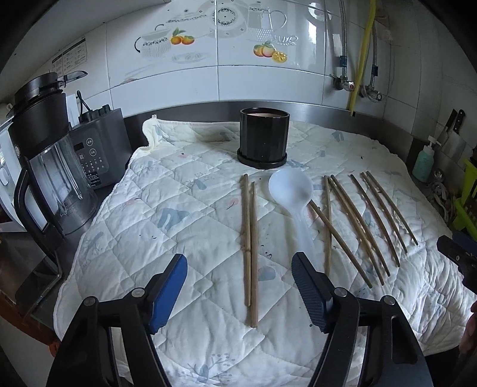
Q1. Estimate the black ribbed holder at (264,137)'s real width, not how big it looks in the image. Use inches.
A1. 3.9 in.

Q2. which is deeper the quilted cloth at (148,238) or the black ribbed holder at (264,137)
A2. The black ribbed holder.

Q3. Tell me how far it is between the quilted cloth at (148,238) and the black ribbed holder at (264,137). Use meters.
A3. 0.270 m.

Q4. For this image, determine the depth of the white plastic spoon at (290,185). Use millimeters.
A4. 306 mm.

